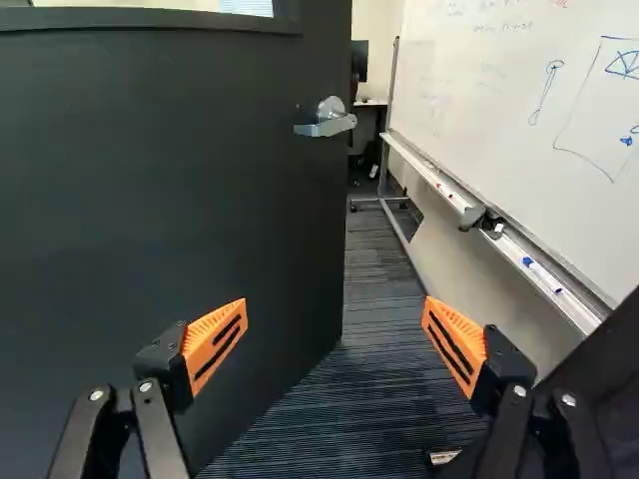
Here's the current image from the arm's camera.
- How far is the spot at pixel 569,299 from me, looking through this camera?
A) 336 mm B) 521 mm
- B) 521 mm
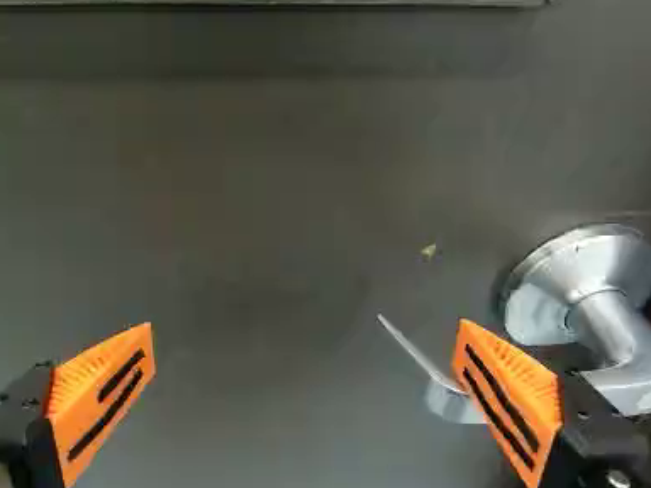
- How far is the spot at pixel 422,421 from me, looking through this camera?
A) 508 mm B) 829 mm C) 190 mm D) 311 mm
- D) 311 mm
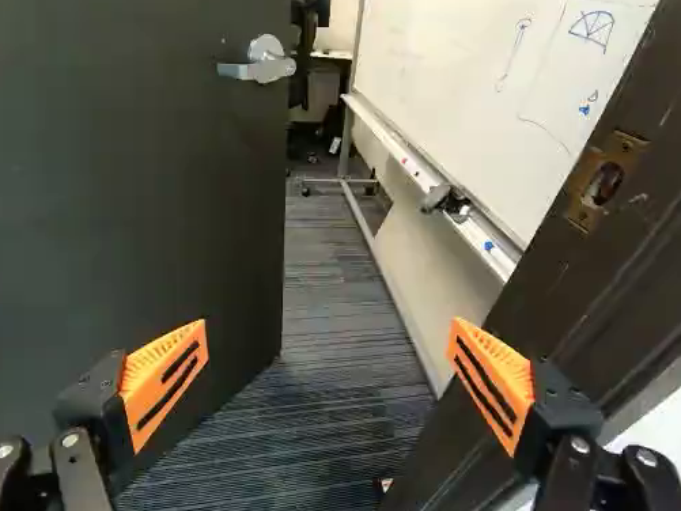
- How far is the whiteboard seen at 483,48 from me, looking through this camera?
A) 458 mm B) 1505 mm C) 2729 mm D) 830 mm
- D) 830 mm
